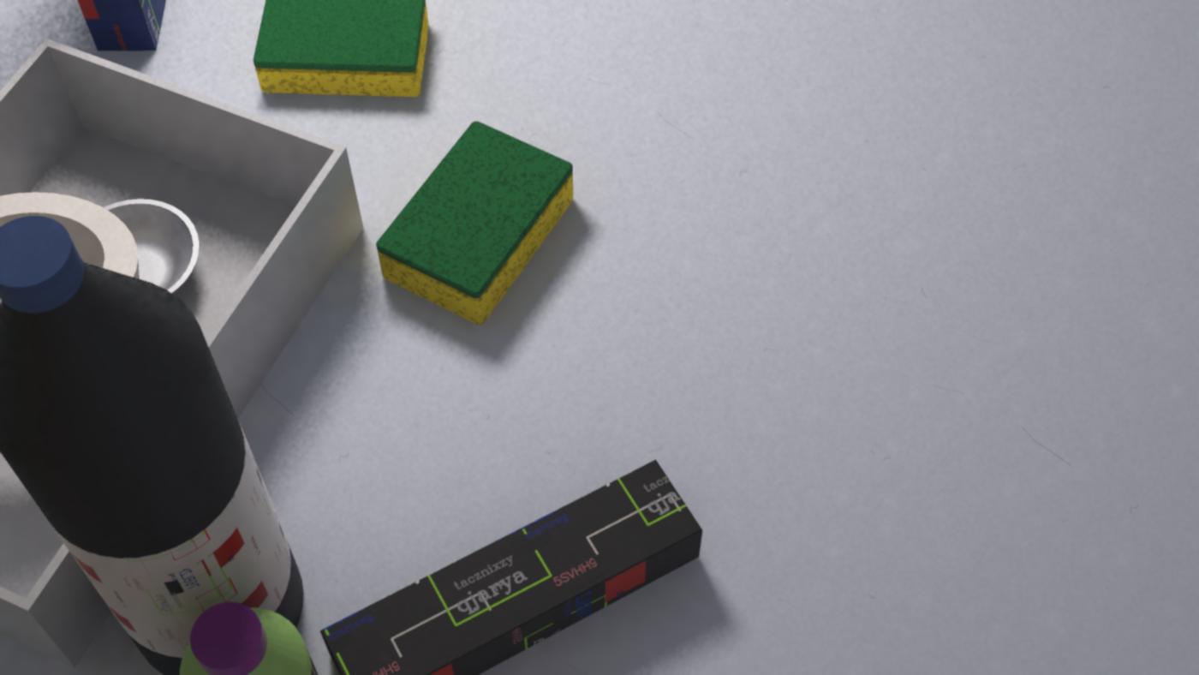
Operator: Tell me whether the bottle at (132, 445) is closer to the camera than the spot at (881, 285). Return JSON.
Robot: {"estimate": true}
Operator: Depth comparison between the sponge at (476, 222) and the box at (524, 583): which is farther? Return JSON.
Robot: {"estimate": "sponge"}
Operator: At what distance from the camera does the spot at (925, 457) appear (m)? No need to be exact. Return JSON.
Robot: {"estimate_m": 0.83}
